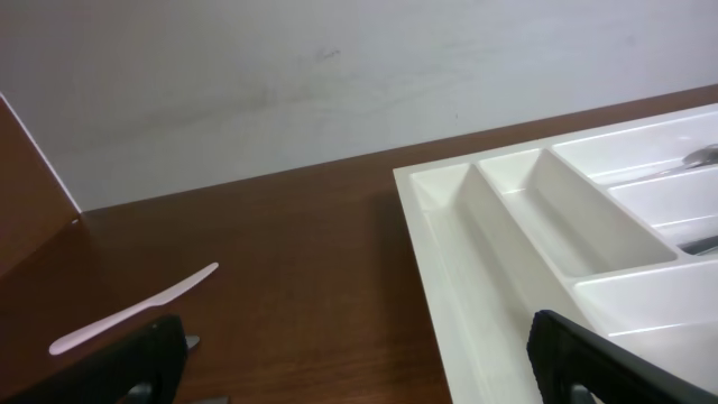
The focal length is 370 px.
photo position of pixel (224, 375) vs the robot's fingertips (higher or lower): lower
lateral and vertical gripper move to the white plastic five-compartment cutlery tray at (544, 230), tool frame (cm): right: 18.4 / down: 11.2
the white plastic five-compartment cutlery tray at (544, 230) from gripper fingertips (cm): 32.6
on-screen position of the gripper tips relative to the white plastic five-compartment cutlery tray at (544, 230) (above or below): below
